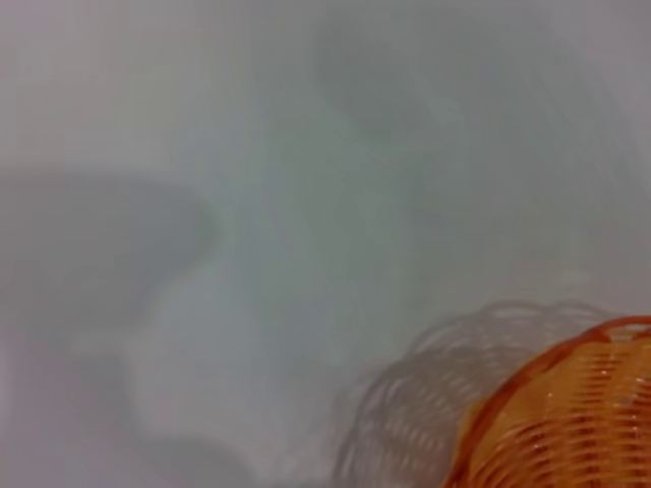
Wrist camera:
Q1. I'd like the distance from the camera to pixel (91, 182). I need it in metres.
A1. It's about 0.199 meters away.

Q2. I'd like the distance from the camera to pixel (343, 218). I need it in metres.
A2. It's about 0.226 meters away.

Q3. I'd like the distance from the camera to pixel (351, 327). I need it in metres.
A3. It's about 0.218 meters away.

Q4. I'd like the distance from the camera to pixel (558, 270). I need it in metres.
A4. It's about 0.254 meters away.

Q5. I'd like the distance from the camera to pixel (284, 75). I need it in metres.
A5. It's about 0.230 meters away.

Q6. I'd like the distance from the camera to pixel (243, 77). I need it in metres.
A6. It's about 0.224 meters away.

